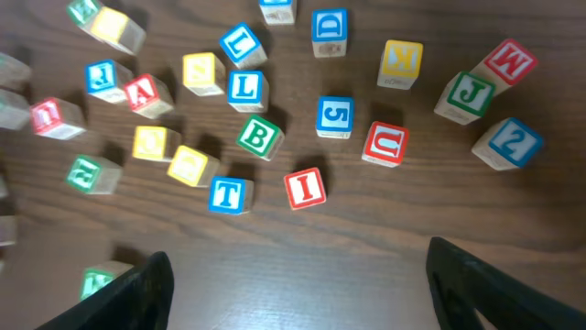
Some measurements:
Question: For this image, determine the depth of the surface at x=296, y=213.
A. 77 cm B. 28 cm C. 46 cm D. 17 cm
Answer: B

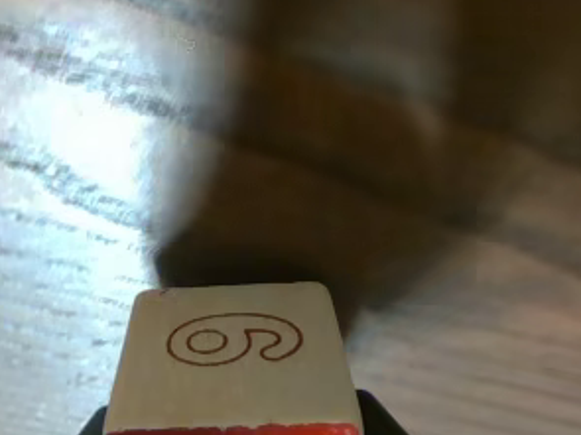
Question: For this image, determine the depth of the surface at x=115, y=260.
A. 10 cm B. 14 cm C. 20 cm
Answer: A

